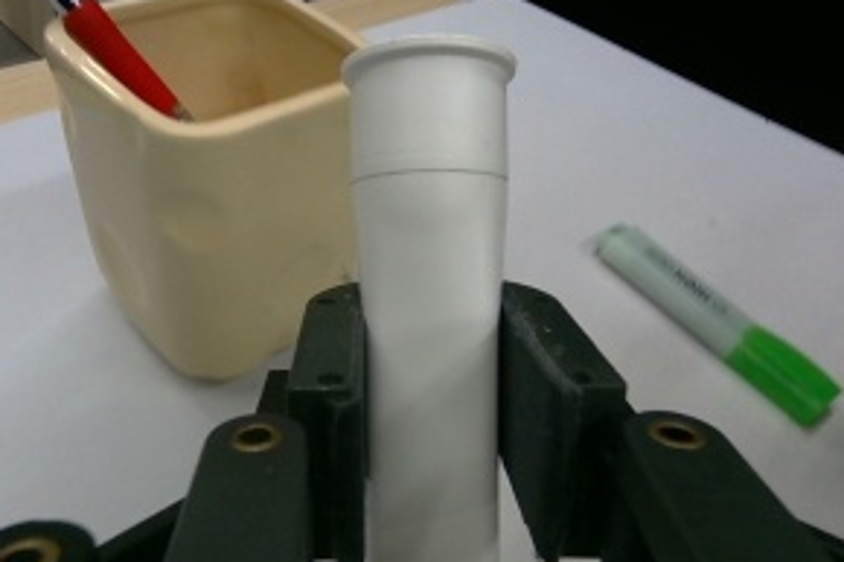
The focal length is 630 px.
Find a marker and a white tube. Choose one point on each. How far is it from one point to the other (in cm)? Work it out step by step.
Marker: at (758, 356), depth ≈ 26.7 cm
White tube: at (429, 80), depth ≈ 8.7 cm
Offset across the image ≈ 16.5 cm
Depth offset = 26.7 - 8.7 = 18.0 cm
Total distance = √(offset across the image² + depth offset²) = √(16.5² + 18.0²) = 24.4 cm
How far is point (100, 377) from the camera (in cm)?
23.4
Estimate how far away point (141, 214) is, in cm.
18.1
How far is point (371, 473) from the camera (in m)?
0.092
